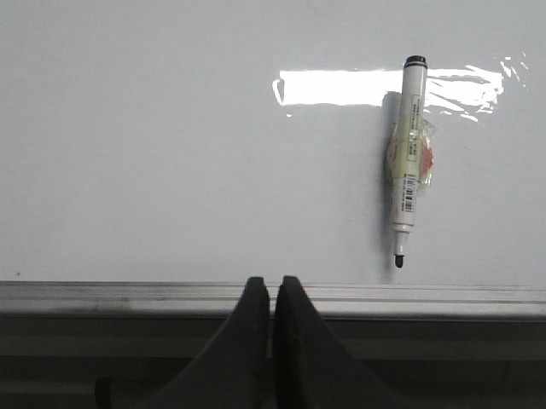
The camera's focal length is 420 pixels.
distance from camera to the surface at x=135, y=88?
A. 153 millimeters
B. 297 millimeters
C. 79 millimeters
B

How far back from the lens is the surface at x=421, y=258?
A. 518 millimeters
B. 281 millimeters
B

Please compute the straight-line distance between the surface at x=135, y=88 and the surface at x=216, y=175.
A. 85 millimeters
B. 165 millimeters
A

